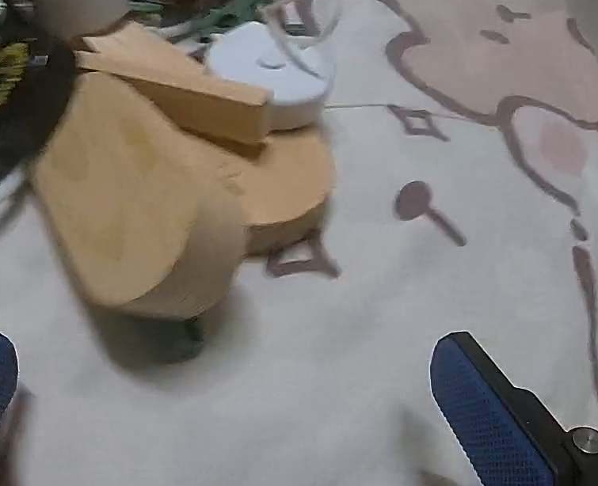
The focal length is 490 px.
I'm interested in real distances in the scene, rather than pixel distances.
From the spot at pixel x=139, y=380 to the spot at pixel x=404, y=460 it is 7.7 cm.
The spot at pixel x=118, y=405 has a depth from the camera of 11.5 cm.
Between the spot at pixel x=344, y=355 and the spot at pixel x=177, y=397, the distance is 4.9 cm.
For the spot at pixel x=358, y=347 versus the spot at pixel x=177, y=397, the deeper object is the spot at pixel x=358, y=347.
Seen from the camera, the spot at pixel x=308, y=197 lies at a depth of 15.2 cm.
For the spot at pixel x=344, y=355 versus the spot at pixel x=139, y=380, closer to the camera is the spot at pixel x=139, y=380.
